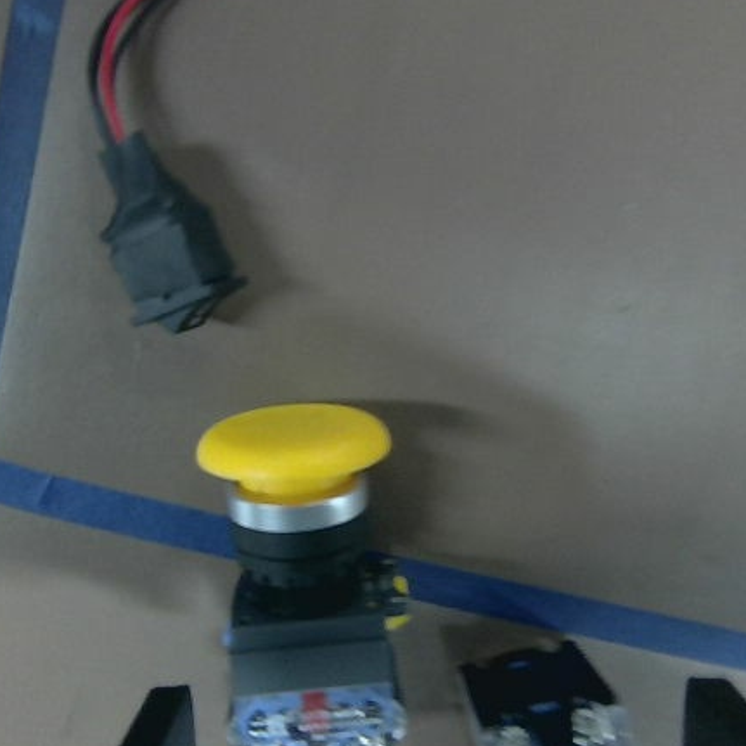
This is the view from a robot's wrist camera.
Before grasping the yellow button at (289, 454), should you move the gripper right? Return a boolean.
false
